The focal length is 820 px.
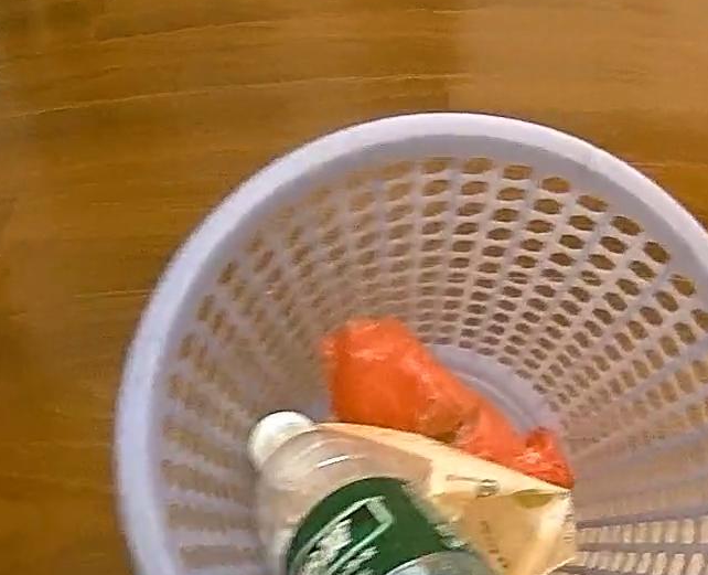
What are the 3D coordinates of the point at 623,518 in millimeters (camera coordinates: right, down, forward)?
(124, 98, 348)

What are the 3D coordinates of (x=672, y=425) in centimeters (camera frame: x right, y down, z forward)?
(13.6, 5.3, 32.8)

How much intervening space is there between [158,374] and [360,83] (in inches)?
23.45

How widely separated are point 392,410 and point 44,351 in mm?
329

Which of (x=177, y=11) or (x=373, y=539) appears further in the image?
(x=177, y=11)

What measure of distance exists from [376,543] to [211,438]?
0.086 metres

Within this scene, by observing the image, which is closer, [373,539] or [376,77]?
[373,539]

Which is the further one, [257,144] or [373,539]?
[257,144]

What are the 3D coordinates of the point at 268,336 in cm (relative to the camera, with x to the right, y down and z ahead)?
(-3.5, 2.0, 33.8)

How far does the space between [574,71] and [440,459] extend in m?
0.601

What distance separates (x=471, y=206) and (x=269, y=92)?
1.698ft

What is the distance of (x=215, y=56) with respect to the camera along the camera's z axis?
875 mm

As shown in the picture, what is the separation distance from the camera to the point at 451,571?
0.235 meters

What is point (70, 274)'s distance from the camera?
649 mm

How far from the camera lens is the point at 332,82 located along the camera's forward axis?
32.27 inches

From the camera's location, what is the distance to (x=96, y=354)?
1.919ft

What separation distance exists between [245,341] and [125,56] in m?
0.674

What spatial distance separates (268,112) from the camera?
790 mm

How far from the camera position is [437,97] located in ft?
2.594

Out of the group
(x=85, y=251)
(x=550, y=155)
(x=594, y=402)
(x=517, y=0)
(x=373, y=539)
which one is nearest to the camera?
(x=373, y=539)

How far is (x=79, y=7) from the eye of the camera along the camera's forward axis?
1.010 meters

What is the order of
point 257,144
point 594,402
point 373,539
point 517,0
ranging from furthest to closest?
point 517,0 → point 257,144 → point 594,402 → point 373,539

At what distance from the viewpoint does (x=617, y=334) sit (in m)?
0.345
